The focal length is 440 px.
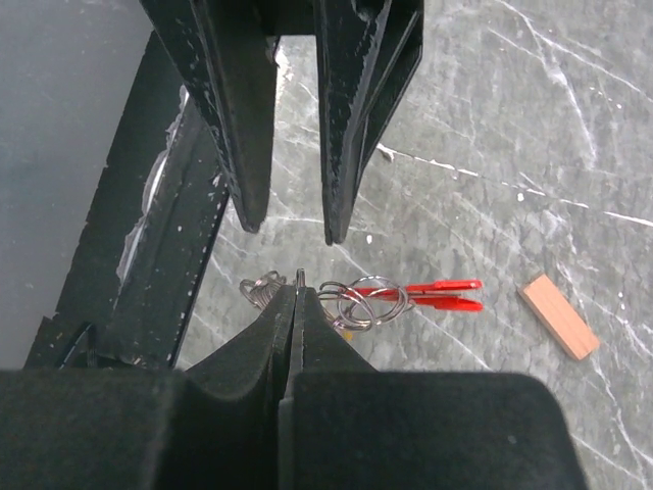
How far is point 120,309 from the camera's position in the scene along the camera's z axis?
1.285ft

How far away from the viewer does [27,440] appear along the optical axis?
30mm

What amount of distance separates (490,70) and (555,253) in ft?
0.590

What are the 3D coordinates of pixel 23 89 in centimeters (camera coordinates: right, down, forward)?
(-29.1, -15.0, 41.2)

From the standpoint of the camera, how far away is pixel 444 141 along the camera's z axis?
1.351 feet

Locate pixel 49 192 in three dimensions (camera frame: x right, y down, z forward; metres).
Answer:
(-0.259, -0.049, 0.402)

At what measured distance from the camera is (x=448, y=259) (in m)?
0.401

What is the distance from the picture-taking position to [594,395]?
38.9cm

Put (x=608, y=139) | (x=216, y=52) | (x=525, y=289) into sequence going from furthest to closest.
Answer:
(x=608, y=139), (x=525, y=289), (x=216, y=52)

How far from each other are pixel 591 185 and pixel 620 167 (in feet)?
0.106

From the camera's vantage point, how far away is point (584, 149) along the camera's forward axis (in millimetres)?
411

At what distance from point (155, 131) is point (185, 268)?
13.2 centimetres

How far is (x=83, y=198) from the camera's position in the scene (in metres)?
0.401

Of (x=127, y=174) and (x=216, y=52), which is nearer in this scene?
(x=216, y=52)

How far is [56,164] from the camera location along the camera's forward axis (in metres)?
0.405

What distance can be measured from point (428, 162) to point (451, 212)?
2.00 inches

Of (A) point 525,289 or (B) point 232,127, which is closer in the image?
(B) point 232,127

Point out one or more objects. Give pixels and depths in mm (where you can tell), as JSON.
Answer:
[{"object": "tan block", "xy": [563, 316], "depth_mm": 381}, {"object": "red clip", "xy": [429, 294]}]
